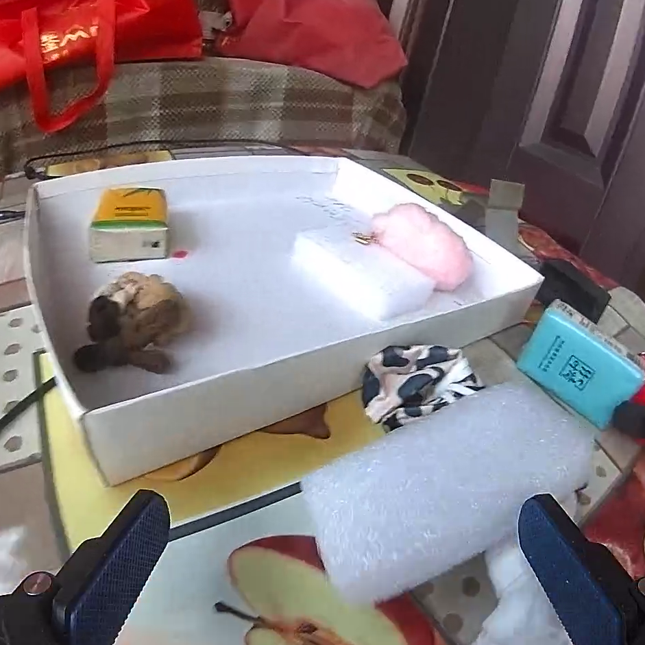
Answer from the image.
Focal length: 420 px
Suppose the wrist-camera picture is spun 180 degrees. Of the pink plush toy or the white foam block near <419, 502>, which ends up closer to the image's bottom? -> The pink plush toy
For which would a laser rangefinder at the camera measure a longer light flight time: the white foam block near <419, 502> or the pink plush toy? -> The pink plush toy
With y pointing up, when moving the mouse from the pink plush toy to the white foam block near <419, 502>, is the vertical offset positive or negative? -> Negative
